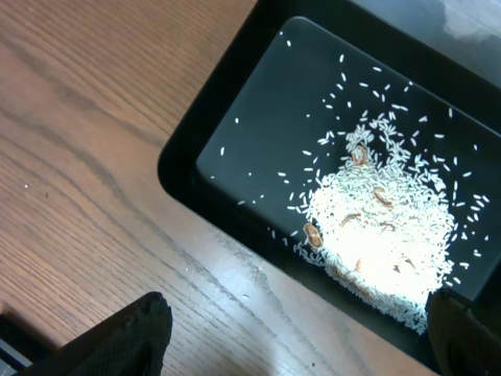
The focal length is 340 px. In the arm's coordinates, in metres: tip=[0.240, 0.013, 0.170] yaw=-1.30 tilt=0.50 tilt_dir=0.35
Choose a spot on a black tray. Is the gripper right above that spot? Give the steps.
Black tray: pixel (263, 144)
Spot straight below the gripper: (303, 240)
Gap right in the image ≈ -0.033 m
Gap up in the image ≈ 0.078 m
Image right, in the arm's axes = (cos(yaw), sin(yaw)) = (cos(-1.30), sin(-1.30)) = (0.267, -0.964)
Image up, in the arm's axes = (-sin(yaw), cos(yaw)) = (0.964, 0.267)
Move = gap right * image right + gap up * image up = -0.033 * (0.267, -0.964) + 0.078 * (0.964, 0.267) = (0.066, 0.053) m
New position = tip + move = (0.240, 0.013) + (0.066, 0.053) = (0.306, 0.066) m
Length of the move = sqrt(0.066^2 + 0.053^2) = 0.085 m
Lined up (within 0.02 m)? 0.085 >= 0.02, so no
